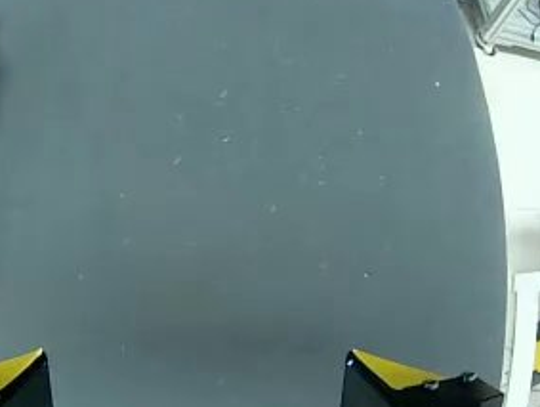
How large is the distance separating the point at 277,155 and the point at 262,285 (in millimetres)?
92

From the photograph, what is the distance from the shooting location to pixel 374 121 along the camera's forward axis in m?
0.293

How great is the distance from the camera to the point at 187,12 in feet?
1.031

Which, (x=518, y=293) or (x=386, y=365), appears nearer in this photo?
(x=386, y=365)

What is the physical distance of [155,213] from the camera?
278 mm

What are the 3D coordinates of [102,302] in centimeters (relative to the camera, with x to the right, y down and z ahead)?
(-12.0, 7.2, 26.5)

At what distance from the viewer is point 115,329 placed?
0.857 feet

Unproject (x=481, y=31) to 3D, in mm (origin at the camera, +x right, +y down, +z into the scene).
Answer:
(694, -539, 1069)

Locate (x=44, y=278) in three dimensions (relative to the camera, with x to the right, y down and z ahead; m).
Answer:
(-0.170, 0.057, 0.268)

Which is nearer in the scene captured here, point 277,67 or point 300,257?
point 300,257

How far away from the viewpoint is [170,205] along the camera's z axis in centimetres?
27.9

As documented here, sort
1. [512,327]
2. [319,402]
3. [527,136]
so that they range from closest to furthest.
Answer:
[319,402]
[512,327]
[527,136]

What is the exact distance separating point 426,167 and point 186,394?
238 millimetres

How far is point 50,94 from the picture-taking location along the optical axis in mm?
300

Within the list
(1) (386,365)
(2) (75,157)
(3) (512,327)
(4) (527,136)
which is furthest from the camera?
(4) (527,136)

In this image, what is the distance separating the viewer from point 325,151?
0.288 meters

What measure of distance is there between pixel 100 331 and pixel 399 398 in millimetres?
240

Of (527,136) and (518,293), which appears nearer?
(518,293)

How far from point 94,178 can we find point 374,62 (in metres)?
0.239

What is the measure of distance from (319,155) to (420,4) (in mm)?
182

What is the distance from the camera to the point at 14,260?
10.66 inches

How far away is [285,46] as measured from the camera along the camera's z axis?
30.6 cm

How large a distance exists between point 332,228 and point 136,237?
13.9 cm
